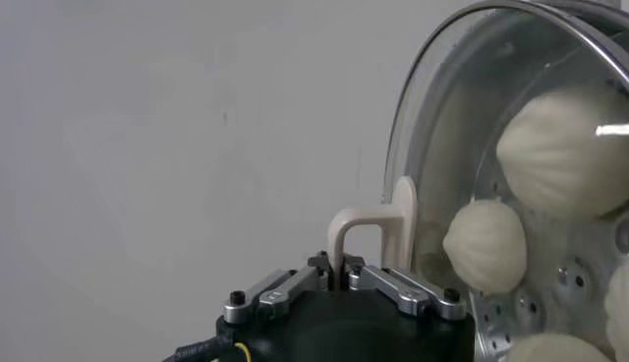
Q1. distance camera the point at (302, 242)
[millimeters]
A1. 537 mm

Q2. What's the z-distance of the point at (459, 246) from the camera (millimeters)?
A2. 267 mm

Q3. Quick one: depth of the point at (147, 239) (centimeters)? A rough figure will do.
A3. 54 cm

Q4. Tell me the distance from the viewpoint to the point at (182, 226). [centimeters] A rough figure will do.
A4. 54 cm

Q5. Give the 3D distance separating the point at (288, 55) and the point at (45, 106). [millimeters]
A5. 406 mm

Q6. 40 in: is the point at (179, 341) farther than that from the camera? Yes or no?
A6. no

